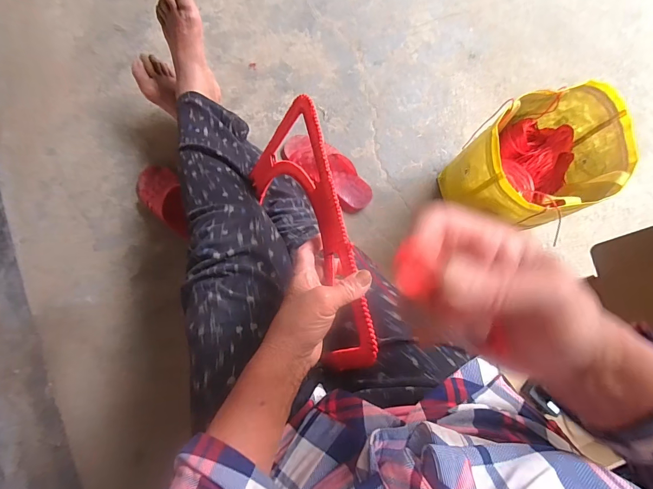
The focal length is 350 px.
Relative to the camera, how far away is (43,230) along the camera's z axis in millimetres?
742

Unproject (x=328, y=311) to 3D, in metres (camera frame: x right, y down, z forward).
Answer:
(0.002, 0.062, 0.321)

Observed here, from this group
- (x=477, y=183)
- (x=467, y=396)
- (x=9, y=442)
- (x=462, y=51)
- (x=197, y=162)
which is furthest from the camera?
(x=462, y=51)

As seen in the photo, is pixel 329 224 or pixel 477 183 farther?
pixel 477 183

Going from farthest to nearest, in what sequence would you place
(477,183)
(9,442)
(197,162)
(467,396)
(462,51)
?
(462,51)
(9,442)
(477,183)
(197,162)
(467,396)

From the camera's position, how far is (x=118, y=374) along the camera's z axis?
28.05 inches

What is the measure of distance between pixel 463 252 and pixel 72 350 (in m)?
0.795

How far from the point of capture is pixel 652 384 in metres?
0.210

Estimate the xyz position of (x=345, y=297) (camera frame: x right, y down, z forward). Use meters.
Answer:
(0.019, 0.051, 0.334)

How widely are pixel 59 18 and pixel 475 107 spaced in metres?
1.059

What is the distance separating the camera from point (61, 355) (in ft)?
2.267

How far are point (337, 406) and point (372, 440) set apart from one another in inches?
2.40

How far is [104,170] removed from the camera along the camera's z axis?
779 mm

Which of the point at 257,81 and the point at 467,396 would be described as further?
the point at 257,81

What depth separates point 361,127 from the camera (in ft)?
2.702

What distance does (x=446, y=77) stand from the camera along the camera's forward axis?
35.00 inches

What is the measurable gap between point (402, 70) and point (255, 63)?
0.363 meters

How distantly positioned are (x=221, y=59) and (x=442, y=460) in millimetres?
924

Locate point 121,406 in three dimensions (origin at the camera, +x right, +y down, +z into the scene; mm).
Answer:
(-419, 331, 705)

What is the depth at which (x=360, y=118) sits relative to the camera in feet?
2.724

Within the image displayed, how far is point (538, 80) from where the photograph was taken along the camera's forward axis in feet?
2.873

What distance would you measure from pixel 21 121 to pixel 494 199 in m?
1.023

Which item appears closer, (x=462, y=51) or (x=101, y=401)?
(x=101, y=401)
